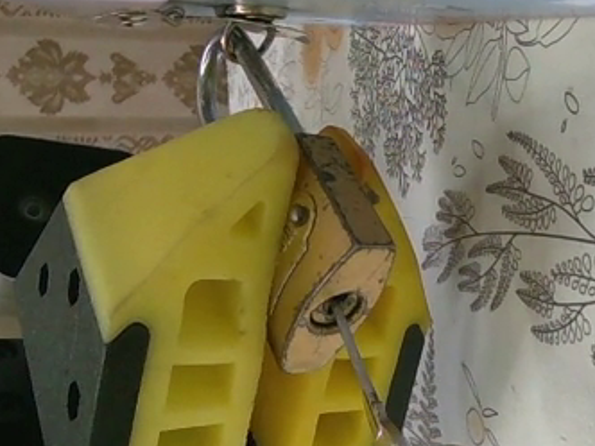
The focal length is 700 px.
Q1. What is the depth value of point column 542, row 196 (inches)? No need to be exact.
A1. I'd say 4 in.

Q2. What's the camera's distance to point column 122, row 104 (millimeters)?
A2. Roughly 702 mm.

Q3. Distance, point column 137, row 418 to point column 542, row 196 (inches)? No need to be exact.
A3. Roughly 3 in.

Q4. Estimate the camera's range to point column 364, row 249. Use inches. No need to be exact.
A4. Somewhere near 4 in.

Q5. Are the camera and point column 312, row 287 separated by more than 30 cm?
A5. no

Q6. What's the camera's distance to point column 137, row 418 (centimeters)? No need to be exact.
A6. Close to 11 cm.

